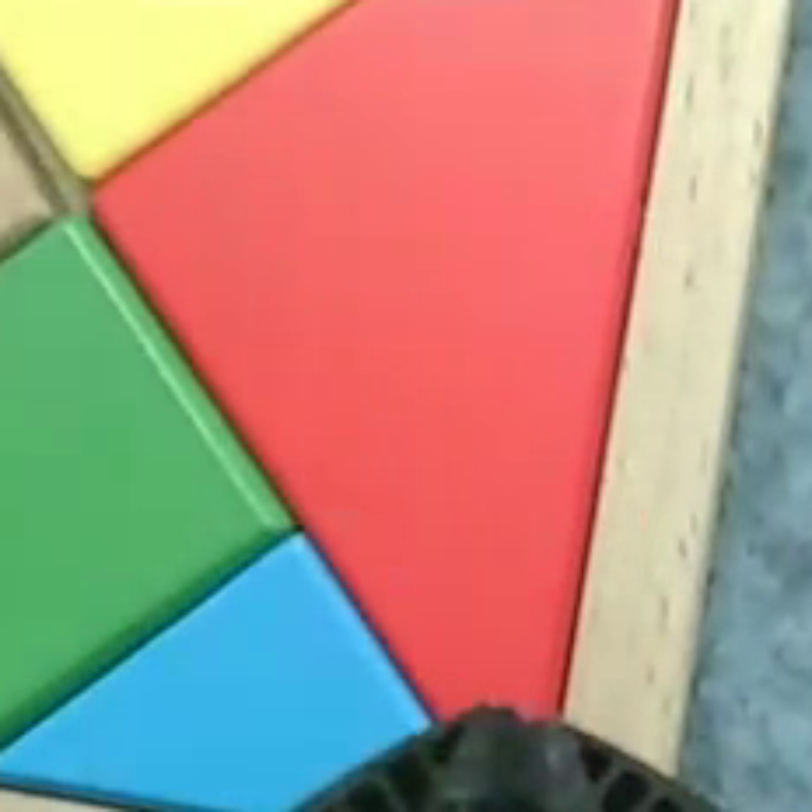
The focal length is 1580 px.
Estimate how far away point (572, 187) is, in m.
0.133
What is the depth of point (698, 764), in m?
0.134
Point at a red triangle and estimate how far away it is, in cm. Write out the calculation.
Position in the image: (386, 243)
Edge pixels: (134, 163), (635, 247)
Apparent size = sqrt((635 - 134)^2 + (247 - 163)^2) = 508 px
Actual size ≈ 4.4 cm
Depth = focal length * actual size / apparent size = 1580 * 4.4 / 508 = 13.7 cm
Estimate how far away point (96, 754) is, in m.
0.130
